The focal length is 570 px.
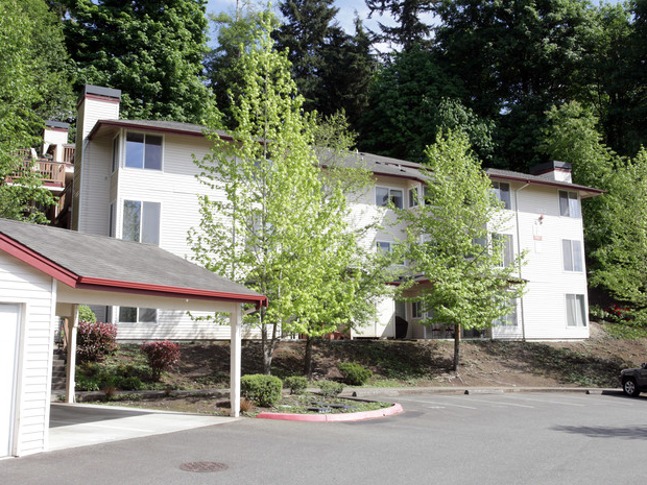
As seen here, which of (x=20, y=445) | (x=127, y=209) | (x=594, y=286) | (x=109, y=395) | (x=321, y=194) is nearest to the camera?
(x=20, y=445)

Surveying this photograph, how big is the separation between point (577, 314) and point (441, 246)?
1385 cm

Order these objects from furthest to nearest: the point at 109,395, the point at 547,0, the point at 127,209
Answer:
the point at 547,0
the point at 127,209
the point at 109,395

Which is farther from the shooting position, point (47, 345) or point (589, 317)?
point (589, 317)

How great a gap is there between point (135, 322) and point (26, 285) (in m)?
14.9

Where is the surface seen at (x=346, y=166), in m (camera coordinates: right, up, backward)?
(1.06, 3.44, -25.76)

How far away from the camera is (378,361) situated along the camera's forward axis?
84.4 feet

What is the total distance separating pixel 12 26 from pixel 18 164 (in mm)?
5738

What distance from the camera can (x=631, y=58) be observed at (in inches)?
1776

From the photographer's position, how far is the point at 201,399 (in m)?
15.7

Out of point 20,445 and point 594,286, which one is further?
point 594,286

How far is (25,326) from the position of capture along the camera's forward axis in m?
8.89

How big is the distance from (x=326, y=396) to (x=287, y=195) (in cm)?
608

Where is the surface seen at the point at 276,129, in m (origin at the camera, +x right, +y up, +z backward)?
(-1.59, 3.77, -19.11)

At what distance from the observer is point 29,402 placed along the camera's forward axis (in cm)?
885

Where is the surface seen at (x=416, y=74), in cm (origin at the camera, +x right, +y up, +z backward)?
(809, 1454, -4935)

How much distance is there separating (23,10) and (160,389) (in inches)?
1365

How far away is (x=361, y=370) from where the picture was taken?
2177cm

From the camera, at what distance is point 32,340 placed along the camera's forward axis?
900cm

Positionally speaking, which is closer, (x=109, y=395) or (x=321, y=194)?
(x=109, y=395)

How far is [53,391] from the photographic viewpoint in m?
16.3

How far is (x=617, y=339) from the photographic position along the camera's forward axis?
34744mm

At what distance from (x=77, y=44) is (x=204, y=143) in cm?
2342
